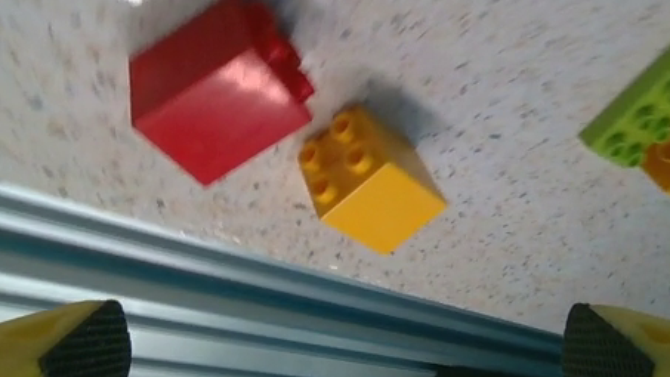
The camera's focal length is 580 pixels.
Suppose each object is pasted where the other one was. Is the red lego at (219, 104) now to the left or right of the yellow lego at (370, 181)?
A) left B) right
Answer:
B
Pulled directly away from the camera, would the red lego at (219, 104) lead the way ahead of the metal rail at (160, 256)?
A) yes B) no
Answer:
B
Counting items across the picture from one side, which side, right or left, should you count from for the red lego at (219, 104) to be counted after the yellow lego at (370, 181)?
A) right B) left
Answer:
A
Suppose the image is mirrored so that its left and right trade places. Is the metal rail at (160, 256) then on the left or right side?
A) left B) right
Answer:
B
